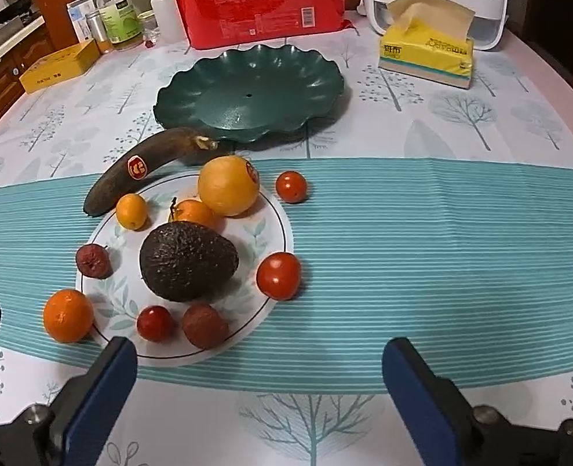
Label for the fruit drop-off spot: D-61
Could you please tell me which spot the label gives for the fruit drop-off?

D-61

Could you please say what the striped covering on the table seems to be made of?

It seems to be made of fabric or a cloth-like material.

Please determine how far apart the empty dark green scalloped plate at pixel (249,99) and the dark avocado at pixel (189,269) are. [cm] Just the number.

27.5

Depth check: which is nearer the camera, the blackened banana at pixel (141,170) or the empty dark green scalloped plate at pixel (249,99)?

blackened banana

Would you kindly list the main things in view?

Assorted fruit, plates, a striped tablecloth, boxes, gripper fingers

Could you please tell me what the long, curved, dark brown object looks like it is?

It looks like an overripe banana that has turned dark.

